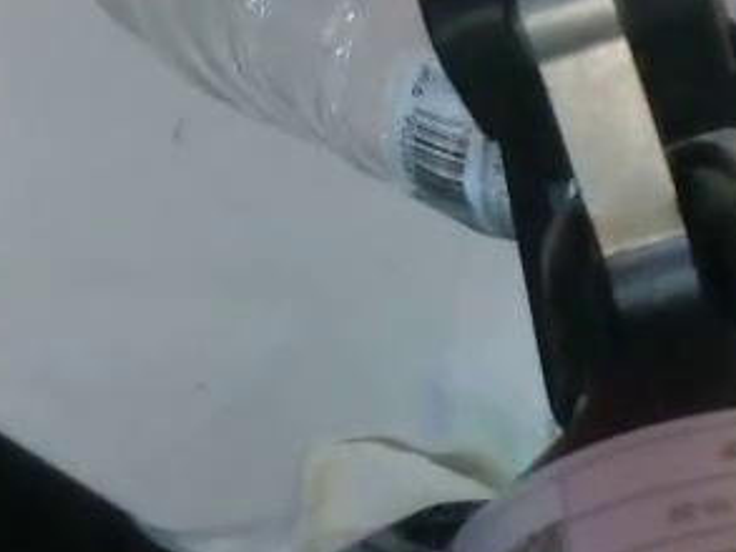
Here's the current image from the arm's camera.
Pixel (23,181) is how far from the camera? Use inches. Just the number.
25.3
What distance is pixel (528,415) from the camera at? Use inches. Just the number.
31.3
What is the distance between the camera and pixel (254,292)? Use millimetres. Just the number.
714
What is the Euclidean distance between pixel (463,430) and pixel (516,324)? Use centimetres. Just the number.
9.7
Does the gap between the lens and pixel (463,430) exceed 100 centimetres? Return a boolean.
false
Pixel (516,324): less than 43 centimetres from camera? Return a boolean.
false
